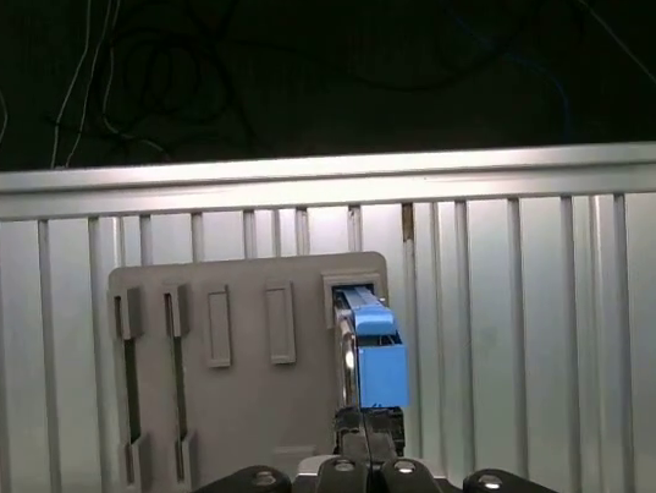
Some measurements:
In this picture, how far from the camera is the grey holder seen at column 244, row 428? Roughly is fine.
14 inches.
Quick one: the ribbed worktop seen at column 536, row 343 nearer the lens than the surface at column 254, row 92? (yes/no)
Yes.
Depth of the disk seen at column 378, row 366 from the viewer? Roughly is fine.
8 inches.
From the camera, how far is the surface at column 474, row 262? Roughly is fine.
14 inches.
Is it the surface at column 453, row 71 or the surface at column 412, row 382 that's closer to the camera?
The surface at column 412, row 382.
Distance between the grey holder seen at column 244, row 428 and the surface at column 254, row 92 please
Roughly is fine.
38 inches.
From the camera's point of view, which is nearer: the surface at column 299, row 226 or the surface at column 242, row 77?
The surface at column 299, row 226.
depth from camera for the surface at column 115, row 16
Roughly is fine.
46 inches.
